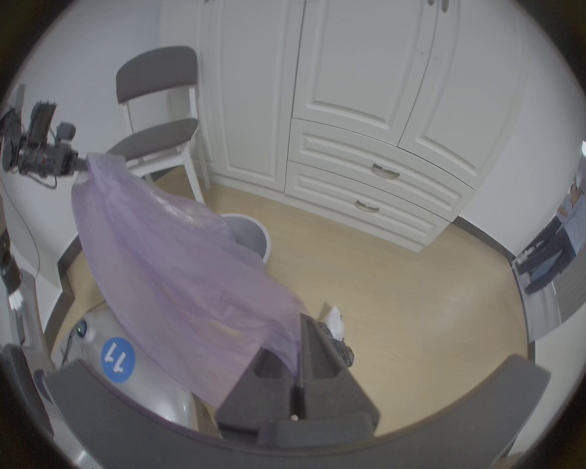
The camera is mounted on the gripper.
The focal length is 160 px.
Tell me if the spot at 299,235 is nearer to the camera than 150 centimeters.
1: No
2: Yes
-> 2: Yes
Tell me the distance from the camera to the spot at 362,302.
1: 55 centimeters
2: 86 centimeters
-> 1: 55 centimeters
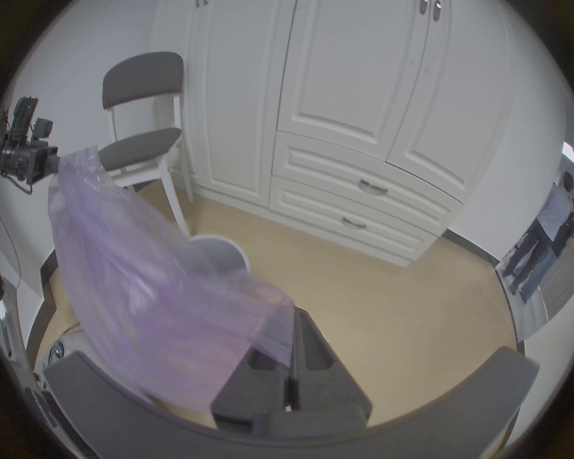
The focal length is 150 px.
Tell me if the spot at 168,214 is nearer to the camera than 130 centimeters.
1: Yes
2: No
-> 1: Yes
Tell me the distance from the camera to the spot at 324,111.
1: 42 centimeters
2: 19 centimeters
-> 1: 42 centimeters
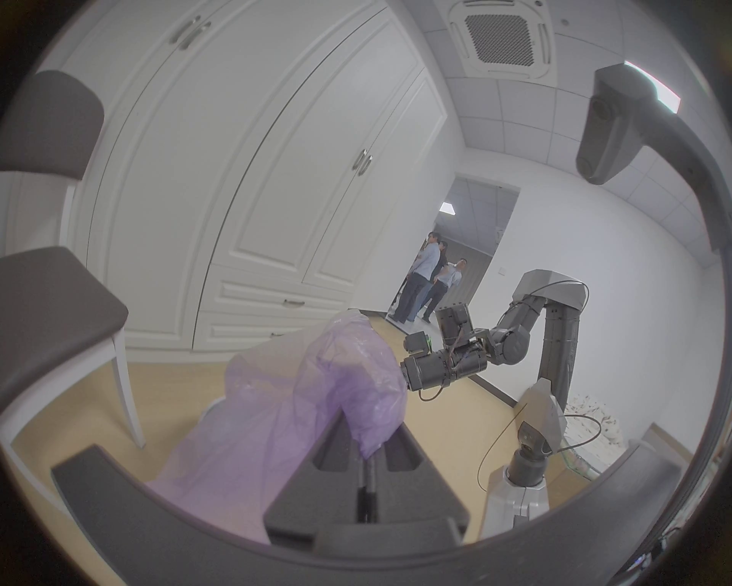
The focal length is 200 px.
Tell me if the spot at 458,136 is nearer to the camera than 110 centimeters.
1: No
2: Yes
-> 1: No
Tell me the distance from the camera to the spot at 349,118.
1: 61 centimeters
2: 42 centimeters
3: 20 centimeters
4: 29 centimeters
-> 1: 61 centimeters
